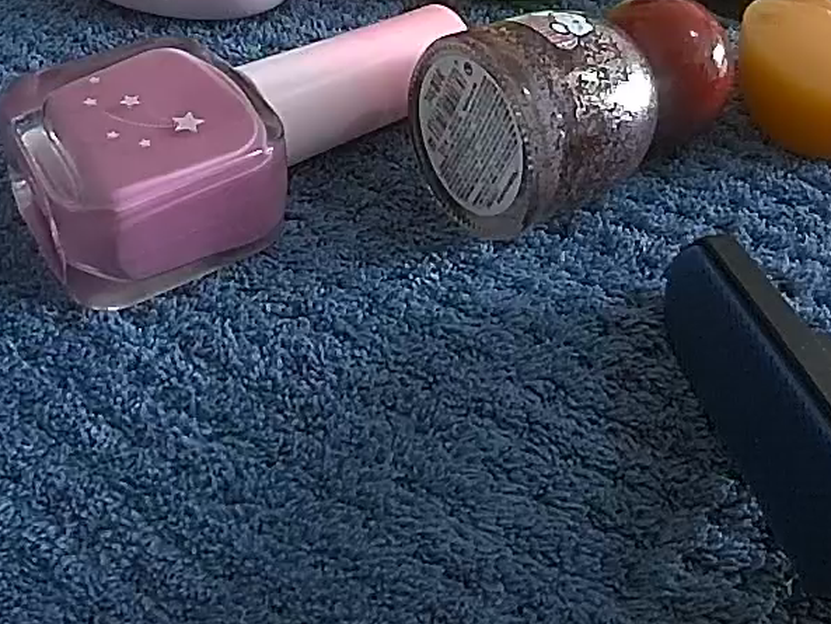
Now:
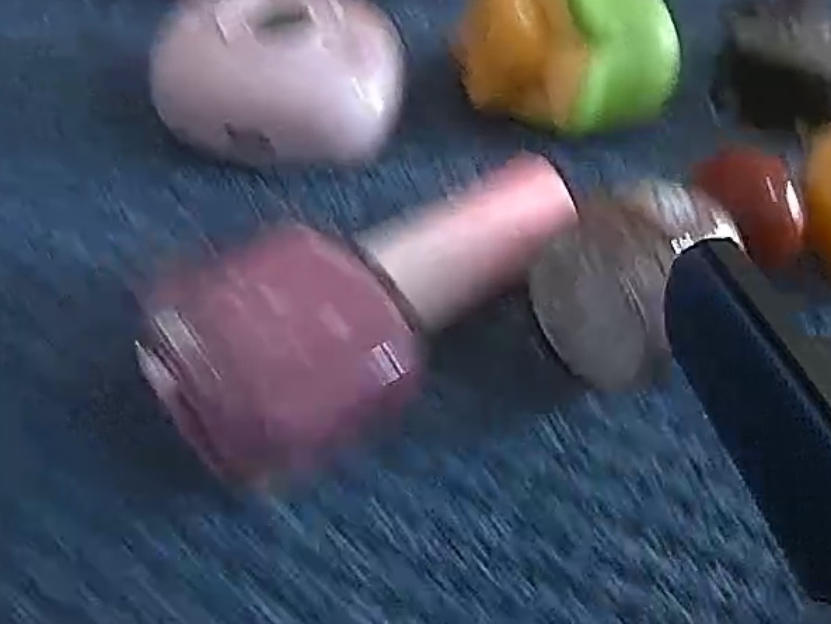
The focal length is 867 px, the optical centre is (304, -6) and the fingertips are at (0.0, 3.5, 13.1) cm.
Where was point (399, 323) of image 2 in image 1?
[260, 132]
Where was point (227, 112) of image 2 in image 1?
out of view
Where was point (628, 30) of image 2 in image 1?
out of view
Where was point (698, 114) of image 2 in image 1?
out of view
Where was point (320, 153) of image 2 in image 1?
[222, 1]
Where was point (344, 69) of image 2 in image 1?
out of view
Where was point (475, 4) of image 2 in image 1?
out of view
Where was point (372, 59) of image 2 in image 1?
out of view
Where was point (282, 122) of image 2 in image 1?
out of view
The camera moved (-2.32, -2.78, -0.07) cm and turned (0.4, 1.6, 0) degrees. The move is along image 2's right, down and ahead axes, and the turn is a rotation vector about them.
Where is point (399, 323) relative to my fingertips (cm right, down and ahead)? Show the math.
In image 1: (260, 132)
Lens distortion: too large to triangulate
Depth by eye ≈ 11.8 cm
Right of the camera ≈ 1.4 cm
Down from the camera ≈ 4.7 cm
Offset = (right, down, depth) - fingertips = (1.4, 4.7, 11.8) - (0.0, 3.5, 13.1) = (1.4, 1.2, -1.3) cm
Would closing now pinch that exact spot? yes
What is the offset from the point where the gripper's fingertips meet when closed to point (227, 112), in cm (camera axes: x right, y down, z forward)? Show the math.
In image 1: out of view, so can't triangulate
Depth by eye ≈ 16.5 cm
Right of the camera = (x - centre x) * depth / focal length = (227 - 304) * 16.5 / 867 = -1.5 cm
Down from the camera = (y - centre y) * depth / focal length = (112 - (-6)) * 16.5 / 867 = 2.2 cm
Offset = (right, down, depth) - fingertips = (-1.5, 2.2, 16.5) - (0.0, 3.5, 13.1) = (-1.5, -1.3, 3.4) cm
Would closing now pinch that exact spot? no
